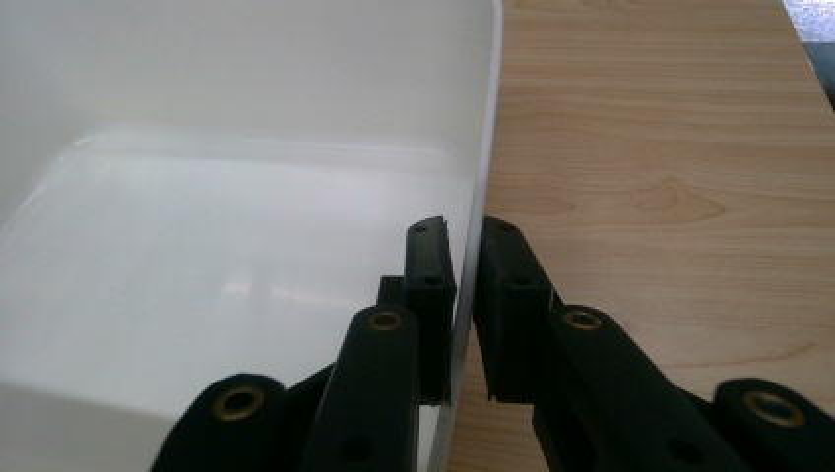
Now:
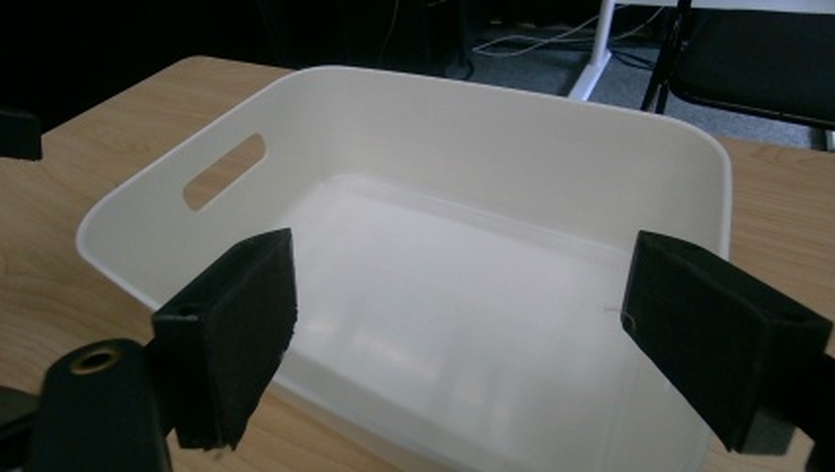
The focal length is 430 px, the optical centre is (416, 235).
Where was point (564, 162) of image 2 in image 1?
[334, 55]
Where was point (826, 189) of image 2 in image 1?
[650, 27]
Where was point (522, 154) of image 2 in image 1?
[283, 56]
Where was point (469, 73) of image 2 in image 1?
out of view
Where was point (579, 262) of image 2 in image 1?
[394, 178]
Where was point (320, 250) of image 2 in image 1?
[72, 245]
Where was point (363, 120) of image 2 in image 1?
[71, 53]
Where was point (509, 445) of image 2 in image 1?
hidden
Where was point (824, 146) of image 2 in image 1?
out of view
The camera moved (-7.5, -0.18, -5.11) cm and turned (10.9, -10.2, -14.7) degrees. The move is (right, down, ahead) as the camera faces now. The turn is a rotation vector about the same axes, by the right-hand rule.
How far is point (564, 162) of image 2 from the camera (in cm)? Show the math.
In image 1: (334, 55)
Lens distortion: small
With the camera's turn undone = (334, 55) rotated by (-10.9, 10.2, 14.7) degrees = (448, 141)
Shift in x = 448 − 564 = -116 px
Pixels from centre = 448 − 416 = 32 px
Depth = (focal length × move right − pixels from centre × move ahead) ÷ shift = (430 × (-7.5) − 32 × (-5.11)) ÷ (-116) = (-3225 − (-163.52)) ÷ (-116) = -3061.48 ÷ (-116) = 26.4 cm
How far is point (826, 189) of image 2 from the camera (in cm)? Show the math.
In image 1: (650, 27)
Lens distortion: small
With the camera's turn undone = (650, 27) rotated by (-10.9, 10.2, 14.7) degrees = (782, 178)
Shift in x = 782 − 826 = -44 px
Pixels from centre = 782 − 416 = 366 px
Depth = (focal length × move right − pixels from centre × move ahead) ÷ shift = (430 × (-7.5) − 366 × (-5.11)) ÷ (-44) = (-3225 − (-1870.26)) ÷ (-44) = -1354.74 ÷ (-44) = 30.8 cm
